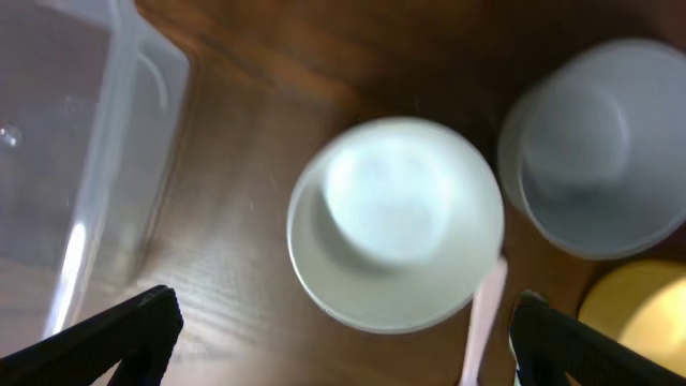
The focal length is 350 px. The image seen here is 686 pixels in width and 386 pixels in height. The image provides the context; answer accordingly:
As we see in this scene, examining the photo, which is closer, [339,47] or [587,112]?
[339,47]

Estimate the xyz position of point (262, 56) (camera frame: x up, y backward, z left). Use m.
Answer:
(0.081, -0.208, 0.047)

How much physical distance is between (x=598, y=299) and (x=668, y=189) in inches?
3.43

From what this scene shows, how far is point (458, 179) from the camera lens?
0.21 m

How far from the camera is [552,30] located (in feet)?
0.73

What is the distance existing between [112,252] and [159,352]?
167 millimetres

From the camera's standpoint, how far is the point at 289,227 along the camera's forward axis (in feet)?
0.59

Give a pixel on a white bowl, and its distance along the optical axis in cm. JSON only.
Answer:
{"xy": [397, 236], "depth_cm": 23.7}

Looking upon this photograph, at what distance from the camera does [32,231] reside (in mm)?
212

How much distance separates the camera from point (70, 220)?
21.3cm

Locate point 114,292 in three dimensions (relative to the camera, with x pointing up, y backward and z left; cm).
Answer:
(-6.6, -22.6, 14.8)

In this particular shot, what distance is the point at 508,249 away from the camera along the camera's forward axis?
0.25 metres

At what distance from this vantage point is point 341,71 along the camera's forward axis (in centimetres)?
21.4

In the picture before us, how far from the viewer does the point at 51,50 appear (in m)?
0.19

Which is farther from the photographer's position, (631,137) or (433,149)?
(631,137)

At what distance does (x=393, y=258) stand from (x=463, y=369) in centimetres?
10.8

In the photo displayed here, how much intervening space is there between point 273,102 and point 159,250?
12.1 cm

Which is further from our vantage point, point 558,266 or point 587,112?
point 558,266
